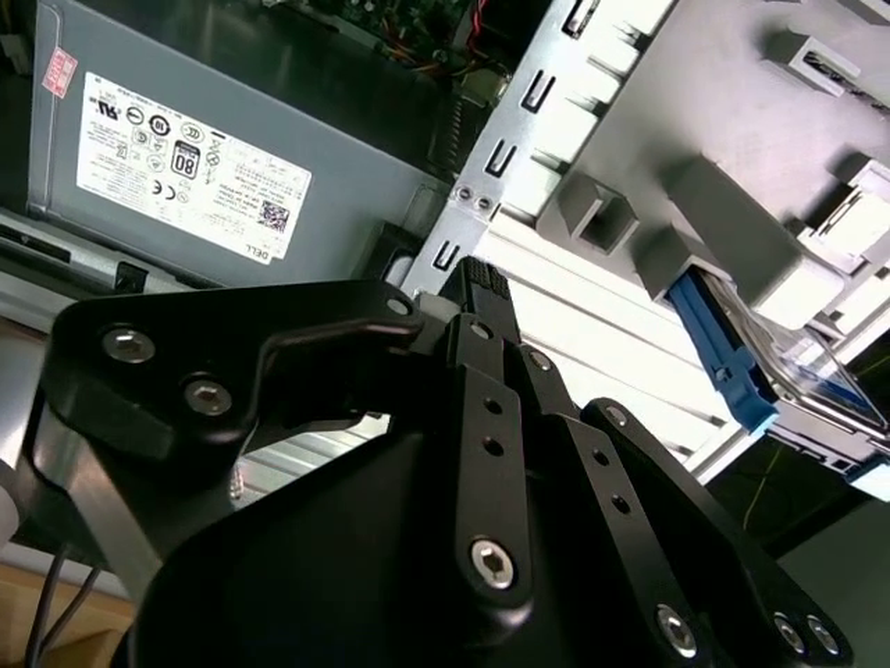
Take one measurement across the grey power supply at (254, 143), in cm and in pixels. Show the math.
Real span ≈ 13.6 cm
Edges: (32, 133), (427, 152)
Apparent span = √((427 − 32)² + (152 − 133)²) = 395 px
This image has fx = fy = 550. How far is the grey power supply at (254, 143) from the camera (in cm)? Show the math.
Depth = focal length × real span / apparent span = 550 × 13.6 / 395 = 18.9 cm
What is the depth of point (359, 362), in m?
0.108
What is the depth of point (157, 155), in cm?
19.0
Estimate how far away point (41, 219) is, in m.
0.203
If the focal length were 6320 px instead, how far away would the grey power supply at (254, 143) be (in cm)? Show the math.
Depth = focal length × real span / apparent span = 6320 × 13.6 / 395 = 217.6 cm
